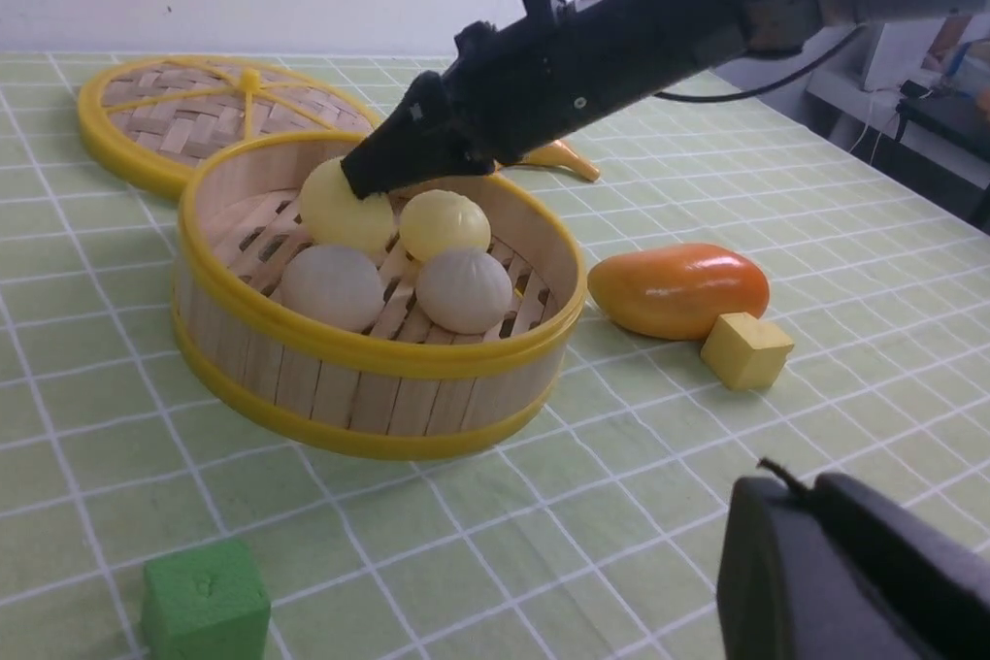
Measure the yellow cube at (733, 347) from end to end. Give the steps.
True span ≈ 5.0 cm
Opposite edges: (708, 335), (780, 371)
Span in the image = sqrt((780 - 708)^2 + (371 - 335)^2) = 80 px
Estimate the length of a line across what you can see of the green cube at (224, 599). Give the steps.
True span ≈ 4.2 cm
Opposite edges: (144, 599), (269, 599)
Span in the image = 269 - 144 = 125 px
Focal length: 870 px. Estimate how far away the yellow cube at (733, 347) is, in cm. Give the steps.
Distance = focal length * true span / span in the image = 870 * 5.0 / 80 = 54.4 cm
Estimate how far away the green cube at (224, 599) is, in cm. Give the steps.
Distance = focal length * true span / span in the image = 870 * 4.2 / 125 = 29.2 cm
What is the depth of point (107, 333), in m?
0.443
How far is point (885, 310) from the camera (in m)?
0.734
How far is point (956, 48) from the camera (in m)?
1.326
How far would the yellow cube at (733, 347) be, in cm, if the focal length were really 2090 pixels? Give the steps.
Distance = focal length * true span / span in the image = 2090 * 5.0 / 80 = 130.6 cm
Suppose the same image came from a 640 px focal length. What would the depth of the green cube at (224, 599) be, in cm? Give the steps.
Distance = focal length * true span / span in the image = 640 * 4.2 / 125 = 21.5 cm
